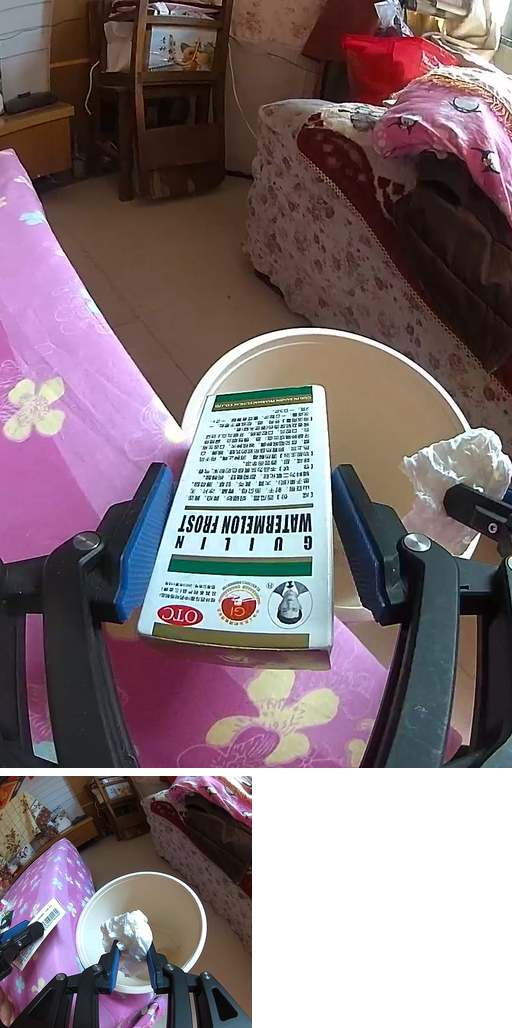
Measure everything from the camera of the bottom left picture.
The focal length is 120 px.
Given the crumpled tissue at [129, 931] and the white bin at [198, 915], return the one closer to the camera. The crumpled tissue.
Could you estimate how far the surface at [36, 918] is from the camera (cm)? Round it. 12 centimetres.
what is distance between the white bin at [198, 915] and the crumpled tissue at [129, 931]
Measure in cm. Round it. 16 centimetres.
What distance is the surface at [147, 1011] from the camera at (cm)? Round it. 21 centimetres.
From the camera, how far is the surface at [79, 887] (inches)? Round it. 16 inches.
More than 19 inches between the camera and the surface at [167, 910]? No.
